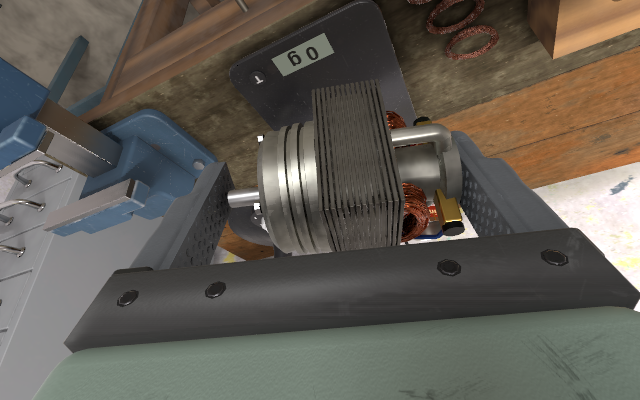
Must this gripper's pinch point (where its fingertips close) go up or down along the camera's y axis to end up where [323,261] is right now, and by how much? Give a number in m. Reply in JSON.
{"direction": "down", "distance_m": 0.031}

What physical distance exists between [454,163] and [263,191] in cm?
7.2

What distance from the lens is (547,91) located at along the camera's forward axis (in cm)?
42.2

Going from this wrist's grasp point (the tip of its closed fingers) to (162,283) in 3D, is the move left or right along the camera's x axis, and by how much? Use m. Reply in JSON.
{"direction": "left", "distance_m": 0.043}

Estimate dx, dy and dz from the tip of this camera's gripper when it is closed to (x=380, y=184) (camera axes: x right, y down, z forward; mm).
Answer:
(13, 12, -55)

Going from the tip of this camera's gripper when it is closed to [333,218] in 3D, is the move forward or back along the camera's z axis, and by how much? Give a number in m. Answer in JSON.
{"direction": "back", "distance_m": 0.047}

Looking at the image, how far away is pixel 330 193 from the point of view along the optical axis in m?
0.11

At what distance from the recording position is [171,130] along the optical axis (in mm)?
425

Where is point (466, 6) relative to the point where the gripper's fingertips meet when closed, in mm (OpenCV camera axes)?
(136, -172, 163)

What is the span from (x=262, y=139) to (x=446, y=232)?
8.3 centimetres

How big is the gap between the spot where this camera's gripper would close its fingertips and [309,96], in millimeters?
246

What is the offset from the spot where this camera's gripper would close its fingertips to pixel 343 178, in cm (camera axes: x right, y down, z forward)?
(0.1, 1.0, -5.1)

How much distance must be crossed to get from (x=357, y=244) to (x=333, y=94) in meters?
0.06

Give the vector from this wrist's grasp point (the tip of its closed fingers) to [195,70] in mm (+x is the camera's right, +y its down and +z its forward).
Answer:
(-144, -126, 207)

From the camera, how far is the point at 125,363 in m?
0.06

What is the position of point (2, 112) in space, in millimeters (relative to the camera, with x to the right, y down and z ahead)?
(-283, -78, 298)

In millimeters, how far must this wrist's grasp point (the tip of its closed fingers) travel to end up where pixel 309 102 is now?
251

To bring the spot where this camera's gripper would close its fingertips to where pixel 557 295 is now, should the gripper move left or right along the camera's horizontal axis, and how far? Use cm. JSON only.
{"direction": "right", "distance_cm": 3.6}

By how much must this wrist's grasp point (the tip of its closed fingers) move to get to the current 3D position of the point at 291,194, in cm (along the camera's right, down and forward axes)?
(-1.7, 1.5, -4.1)

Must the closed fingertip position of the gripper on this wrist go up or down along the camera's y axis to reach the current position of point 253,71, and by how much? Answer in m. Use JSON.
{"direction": "up", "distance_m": 0.119}
